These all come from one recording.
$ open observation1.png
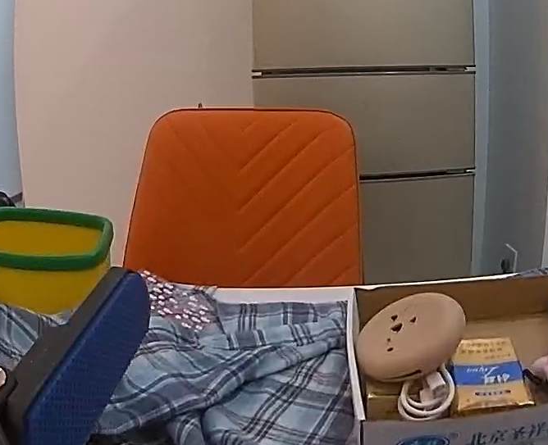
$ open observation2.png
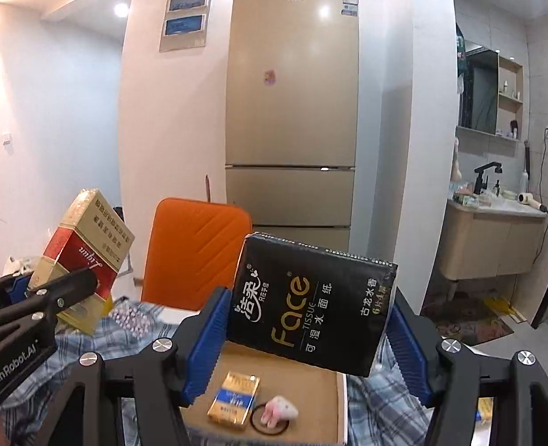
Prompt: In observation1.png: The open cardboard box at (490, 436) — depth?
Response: I'd say 263 millimeters.

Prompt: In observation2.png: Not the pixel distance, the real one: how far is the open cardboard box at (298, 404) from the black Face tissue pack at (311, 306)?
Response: 336 millimeters or so.

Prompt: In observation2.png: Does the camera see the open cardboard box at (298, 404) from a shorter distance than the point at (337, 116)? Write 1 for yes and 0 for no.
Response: 1

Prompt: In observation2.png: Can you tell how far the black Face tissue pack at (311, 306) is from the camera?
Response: I'd estimate 99 millimeters.

